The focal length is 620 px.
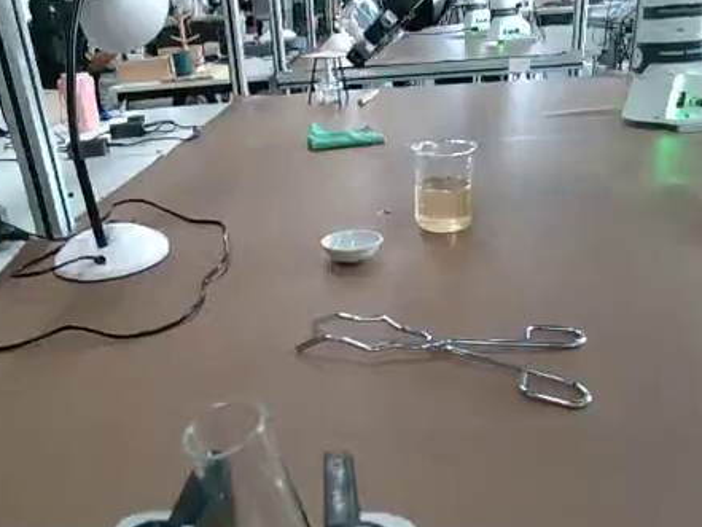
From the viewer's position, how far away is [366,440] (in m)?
0.41

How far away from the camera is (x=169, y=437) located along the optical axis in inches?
16.68

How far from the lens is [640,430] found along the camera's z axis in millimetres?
407

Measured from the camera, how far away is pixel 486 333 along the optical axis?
0.53 m

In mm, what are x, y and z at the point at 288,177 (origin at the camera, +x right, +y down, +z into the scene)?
(-105, -143, 1036)

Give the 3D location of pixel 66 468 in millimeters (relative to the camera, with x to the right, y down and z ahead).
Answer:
(-191, 138, 396)

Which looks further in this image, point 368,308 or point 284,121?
point 284,121

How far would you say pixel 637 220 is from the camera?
29.64 inches

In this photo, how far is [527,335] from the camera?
525 millimetres

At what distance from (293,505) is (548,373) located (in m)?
0.37

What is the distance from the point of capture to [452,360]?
0.49 m

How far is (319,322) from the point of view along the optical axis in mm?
567

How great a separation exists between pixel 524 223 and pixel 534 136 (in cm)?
48.2

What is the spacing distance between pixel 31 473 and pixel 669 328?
19.68 inches

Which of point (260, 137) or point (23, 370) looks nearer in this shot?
point (23, 370)

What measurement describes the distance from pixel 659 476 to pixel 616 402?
74 mm

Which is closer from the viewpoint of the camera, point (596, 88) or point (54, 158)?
point (54, 158)

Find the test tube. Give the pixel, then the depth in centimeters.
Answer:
[252,507], 13.2 centimeters
